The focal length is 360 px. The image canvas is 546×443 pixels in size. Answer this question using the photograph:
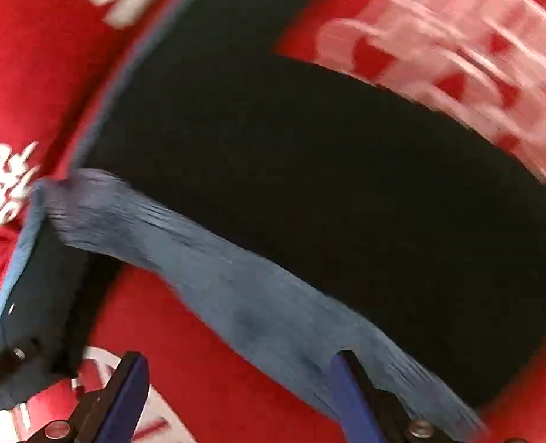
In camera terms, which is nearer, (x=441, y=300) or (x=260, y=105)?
(x=441, y=300)

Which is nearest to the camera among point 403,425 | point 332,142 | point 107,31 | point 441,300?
point 403,425

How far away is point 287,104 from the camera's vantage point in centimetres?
19.4

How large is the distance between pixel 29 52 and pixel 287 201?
0.328 meters

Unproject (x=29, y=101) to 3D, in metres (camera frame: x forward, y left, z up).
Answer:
(0.323, 0.267, 0.145)

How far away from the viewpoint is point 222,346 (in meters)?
0.207

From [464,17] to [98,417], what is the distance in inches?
8.63

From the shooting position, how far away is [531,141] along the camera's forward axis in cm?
12.5

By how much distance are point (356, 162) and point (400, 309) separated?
0.070 m

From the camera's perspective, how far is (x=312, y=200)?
176 mm

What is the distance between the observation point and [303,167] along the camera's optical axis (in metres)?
0.182

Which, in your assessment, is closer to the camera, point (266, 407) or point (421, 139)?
point (421, 139)

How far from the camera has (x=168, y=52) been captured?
26.3 centimetres

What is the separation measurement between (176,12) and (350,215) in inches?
9.52

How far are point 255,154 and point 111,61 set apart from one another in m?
0.264

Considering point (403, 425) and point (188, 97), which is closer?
point (403, 425)

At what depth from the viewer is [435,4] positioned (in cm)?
15.2

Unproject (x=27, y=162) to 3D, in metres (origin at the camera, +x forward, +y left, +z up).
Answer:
(0.375, 0.303, 0.085)

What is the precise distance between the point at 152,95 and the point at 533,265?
0.897ft

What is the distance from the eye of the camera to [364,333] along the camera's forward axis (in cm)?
14.9

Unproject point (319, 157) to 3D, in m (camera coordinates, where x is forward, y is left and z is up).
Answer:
(0.178, -0.024, 0.032)

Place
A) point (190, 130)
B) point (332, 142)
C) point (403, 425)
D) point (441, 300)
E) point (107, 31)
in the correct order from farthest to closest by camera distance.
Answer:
point (107, 31)
point (190, 130)
point (332, 142)
point (441, 300)
point (403, 425)

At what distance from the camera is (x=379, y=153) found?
16.2cm
